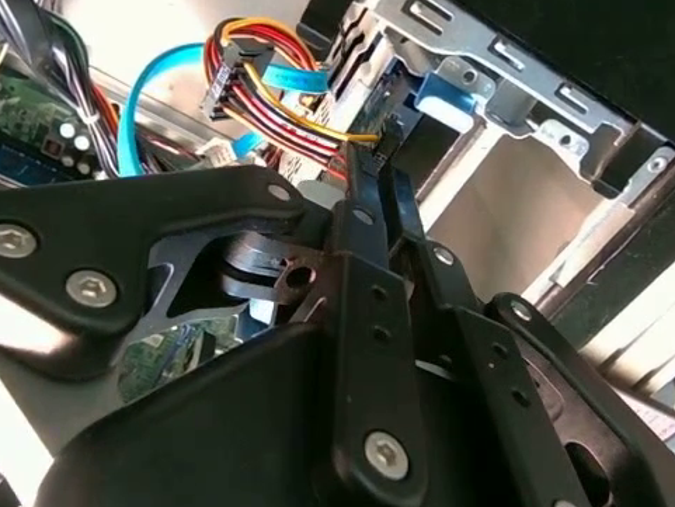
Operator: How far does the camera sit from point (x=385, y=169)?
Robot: Estimated at 15.3 cm.
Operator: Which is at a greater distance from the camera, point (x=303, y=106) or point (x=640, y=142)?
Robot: Point (x=303, y=106) is more distant.
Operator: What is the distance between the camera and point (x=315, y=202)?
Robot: Point (x=315, y=202) sits about 12.4 cm away.
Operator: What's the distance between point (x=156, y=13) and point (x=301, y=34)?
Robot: They're about 19.1 cm apart.
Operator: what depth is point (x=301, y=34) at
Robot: Roughly 13.0 cm.
